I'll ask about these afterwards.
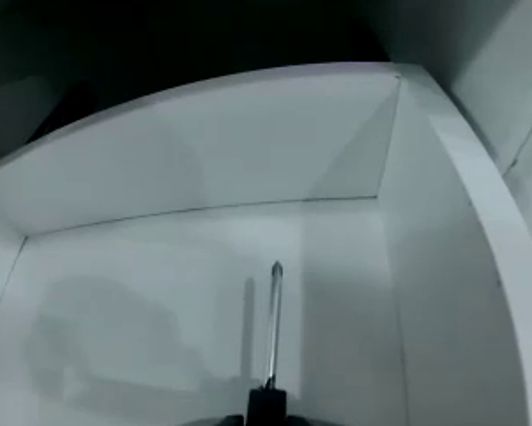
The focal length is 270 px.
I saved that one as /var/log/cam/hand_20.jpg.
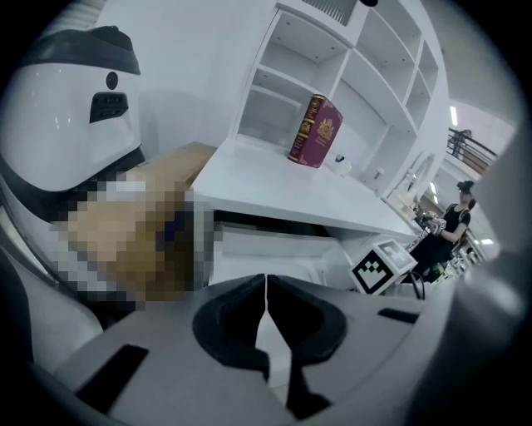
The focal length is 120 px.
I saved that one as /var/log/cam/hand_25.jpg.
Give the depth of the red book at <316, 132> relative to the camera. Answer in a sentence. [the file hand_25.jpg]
The distance between the lens and the red book at <316, 132> is 34.4 cm.
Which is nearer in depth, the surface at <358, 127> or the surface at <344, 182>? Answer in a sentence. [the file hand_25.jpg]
Looking at the surface at <358, 127> and the surface at <344, 182>, what sits nearer the lens is the surface at <344, 182>.
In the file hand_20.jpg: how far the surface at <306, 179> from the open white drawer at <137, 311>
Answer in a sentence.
Measured point to point, the surface at <306, 179> and the open white drawer at <137, 311> are 13.1 cm apart.
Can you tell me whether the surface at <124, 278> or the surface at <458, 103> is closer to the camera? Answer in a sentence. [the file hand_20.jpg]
Measured from the camera, the closer of the surface at <124, 278> and the surface at <458, 103> is the surface at <458, 103>.
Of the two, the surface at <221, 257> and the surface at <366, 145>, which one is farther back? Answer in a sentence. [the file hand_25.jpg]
Out of the surface at <221, 257> and the surface at <366, 145>, the one further from the camera is the surface at <366, 145>.
